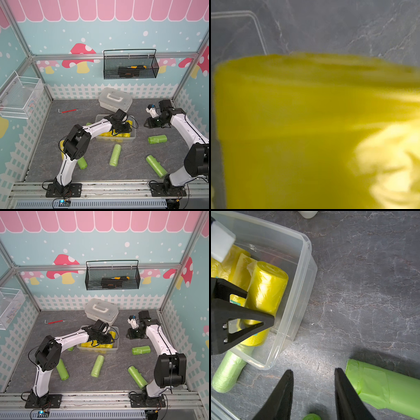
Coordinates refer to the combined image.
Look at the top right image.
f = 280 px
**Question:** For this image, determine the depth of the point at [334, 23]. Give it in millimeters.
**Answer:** About 169 millimeters from the camera.

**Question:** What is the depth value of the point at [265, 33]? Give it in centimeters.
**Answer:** Depth: 14.7 centimeters.

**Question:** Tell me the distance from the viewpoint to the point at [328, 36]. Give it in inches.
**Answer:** It's about 6.6 inches away.

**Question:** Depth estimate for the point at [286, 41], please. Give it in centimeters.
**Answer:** That's 15.3 centimeters.

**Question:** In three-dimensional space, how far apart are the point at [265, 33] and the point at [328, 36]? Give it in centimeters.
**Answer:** It comes to 4.0 centimeters.

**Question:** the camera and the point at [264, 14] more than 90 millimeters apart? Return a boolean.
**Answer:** True

